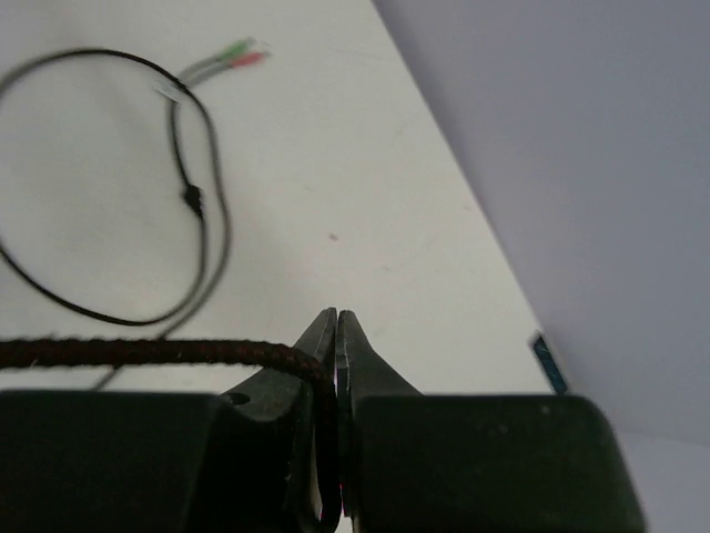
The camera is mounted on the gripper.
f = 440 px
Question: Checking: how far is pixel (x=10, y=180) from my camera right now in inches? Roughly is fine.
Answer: 12 inches

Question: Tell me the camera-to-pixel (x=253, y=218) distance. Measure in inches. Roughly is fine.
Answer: 16 inches

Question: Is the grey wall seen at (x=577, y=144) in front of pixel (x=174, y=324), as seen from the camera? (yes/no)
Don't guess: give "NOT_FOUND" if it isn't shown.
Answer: no

